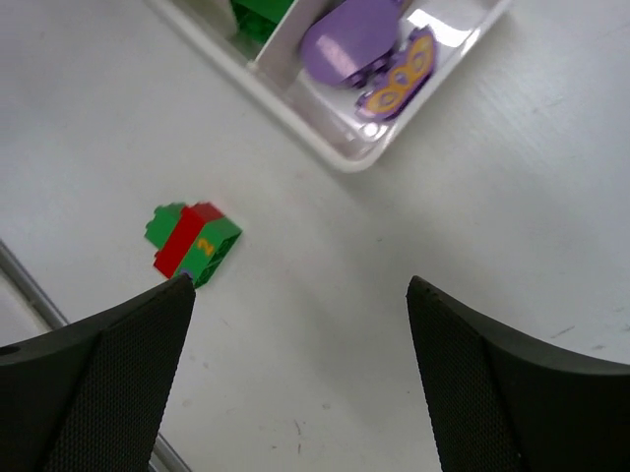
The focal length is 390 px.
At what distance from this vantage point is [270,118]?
0.964 ft

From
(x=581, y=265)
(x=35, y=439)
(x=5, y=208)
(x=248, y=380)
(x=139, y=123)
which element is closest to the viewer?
(x=35, y=439)

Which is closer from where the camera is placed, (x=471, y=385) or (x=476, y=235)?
(x=471, y=385)

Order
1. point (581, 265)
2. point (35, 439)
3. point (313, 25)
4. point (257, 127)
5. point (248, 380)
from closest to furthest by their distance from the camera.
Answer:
point (35, 439), point (313, 25), point (581, 265), point (257, 127), point (248, 380)

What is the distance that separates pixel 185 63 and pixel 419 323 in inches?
10.95

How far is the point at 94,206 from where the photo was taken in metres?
0.362

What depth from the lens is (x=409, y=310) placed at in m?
0.145

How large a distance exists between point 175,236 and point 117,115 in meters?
0.125

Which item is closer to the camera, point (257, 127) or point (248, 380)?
point (257, 127)

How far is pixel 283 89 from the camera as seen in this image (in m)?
0.281

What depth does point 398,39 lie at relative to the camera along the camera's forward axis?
232 millimetres

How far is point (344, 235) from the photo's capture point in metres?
0.298

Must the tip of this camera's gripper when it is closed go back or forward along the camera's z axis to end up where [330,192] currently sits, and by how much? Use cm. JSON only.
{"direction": "forward", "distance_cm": 14.4}

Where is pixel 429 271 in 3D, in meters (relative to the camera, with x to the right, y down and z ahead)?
(0.084, 0.022, 0.285)

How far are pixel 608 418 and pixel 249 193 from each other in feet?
0.931

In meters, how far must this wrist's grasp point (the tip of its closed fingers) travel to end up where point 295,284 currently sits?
0.171

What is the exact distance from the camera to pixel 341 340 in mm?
318

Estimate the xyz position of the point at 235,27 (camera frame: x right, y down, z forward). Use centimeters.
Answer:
(-5.8, -15.6, 27.8)

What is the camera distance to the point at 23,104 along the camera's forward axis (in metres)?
0.360

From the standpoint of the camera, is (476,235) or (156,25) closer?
(476,235)

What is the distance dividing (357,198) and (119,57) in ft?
0.763

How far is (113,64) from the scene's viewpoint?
323 mm

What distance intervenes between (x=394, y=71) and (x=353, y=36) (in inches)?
1.25

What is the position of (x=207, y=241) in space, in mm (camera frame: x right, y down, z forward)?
(-84, 0, 298)

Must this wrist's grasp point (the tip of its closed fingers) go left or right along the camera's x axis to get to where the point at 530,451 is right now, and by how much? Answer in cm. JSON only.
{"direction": "right", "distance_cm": 4.5}

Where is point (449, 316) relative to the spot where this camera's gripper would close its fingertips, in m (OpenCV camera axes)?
(0.042, 0.003, -0.046)

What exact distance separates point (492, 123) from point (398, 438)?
258mm
